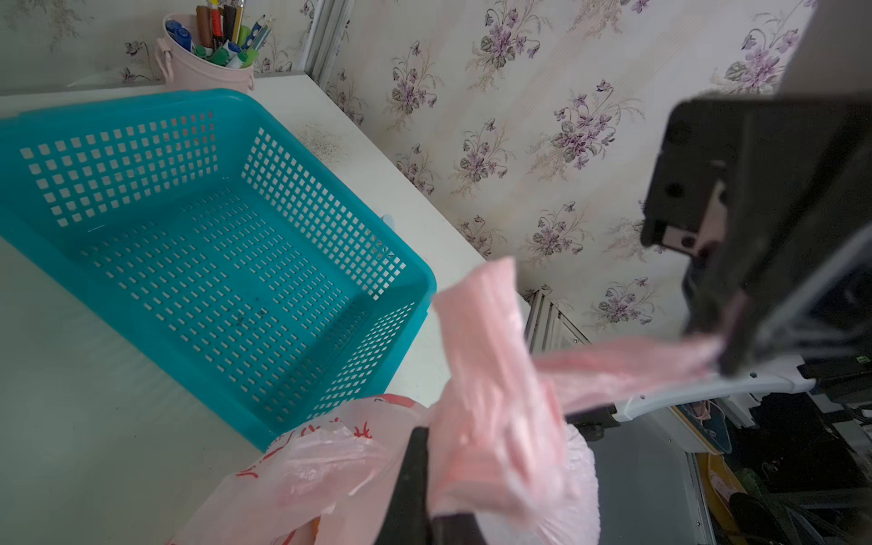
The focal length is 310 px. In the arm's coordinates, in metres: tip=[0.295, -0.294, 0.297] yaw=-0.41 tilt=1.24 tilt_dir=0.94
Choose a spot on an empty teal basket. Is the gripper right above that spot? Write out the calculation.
Empty teal basket: pixel (141, 118)
Going straight down, the gripper lands at: (264, 513)
Error right in the picture ≈ -0.224 m
Error up in the picture ≈ 0.279 m
Picture right, in the arm's axes = (cos(yaw), sin(yaw)) = (cos(-0.41), sin(-0.41)) = (0.917, -0.399)
Picture up, in the arm's axes = (-sin(yaw), cos(yaw)) = (0.399, 0.917)
Move = error right × picture right + error up × picture up = -0.224 × (0.917, -0.399) + 0.279 × (0.399, 0.917) = (-0.094, 0.345) m
Goal = tip + move = (0.295, -0.294) + (-0.094, 0.345) = (0.201, 0.051) m
Distance to move = √((-0.094)² + 0.345²) = 0.358 m
Lined up (within 0.02 m)? 0.358 ≥ 0.02, so no
